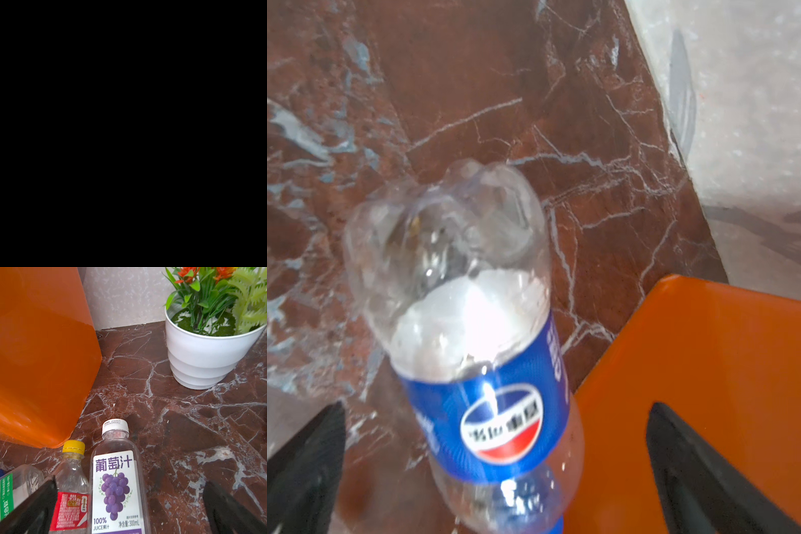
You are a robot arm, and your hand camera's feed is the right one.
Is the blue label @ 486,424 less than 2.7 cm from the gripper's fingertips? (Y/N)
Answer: Y
